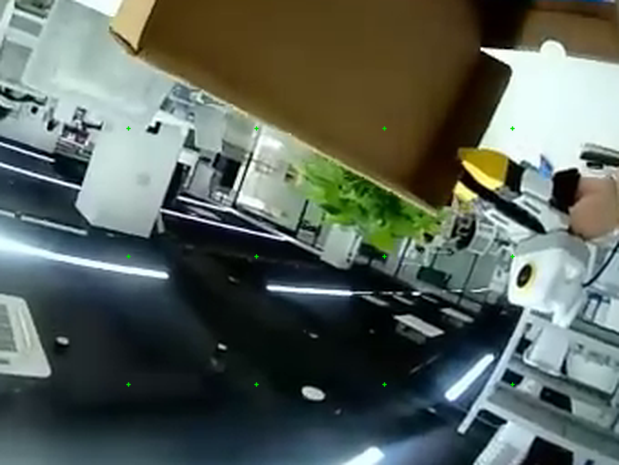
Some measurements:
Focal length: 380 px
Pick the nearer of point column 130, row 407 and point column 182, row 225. Going with point column 130, row 407.
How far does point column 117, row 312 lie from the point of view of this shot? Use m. Maybe 3.19 metres.
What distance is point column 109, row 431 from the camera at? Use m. Somewhere near 1.91 metres.
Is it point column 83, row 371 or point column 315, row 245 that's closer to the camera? Point column 83, row 371, by the look of it.
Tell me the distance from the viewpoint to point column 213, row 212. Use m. 5.04 metres from the camera.
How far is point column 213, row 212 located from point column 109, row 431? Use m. My estimate is 3.50 metres.
